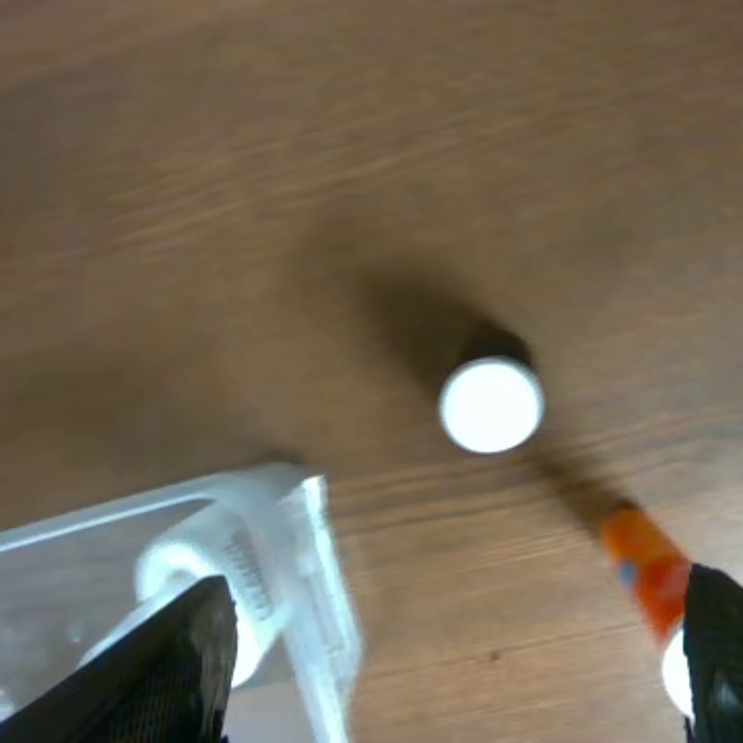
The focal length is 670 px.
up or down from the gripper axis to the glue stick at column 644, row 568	down
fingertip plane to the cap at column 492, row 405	12cm
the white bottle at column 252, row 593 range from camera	25cm
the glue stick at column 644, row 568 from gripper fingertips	18cm
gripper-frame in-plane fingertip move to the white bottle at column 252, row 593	left: 7cm, down: 11cm
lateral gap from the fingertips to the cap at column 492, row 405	right: 2cm
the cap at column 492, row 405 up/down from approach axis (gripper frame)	down: 3cm
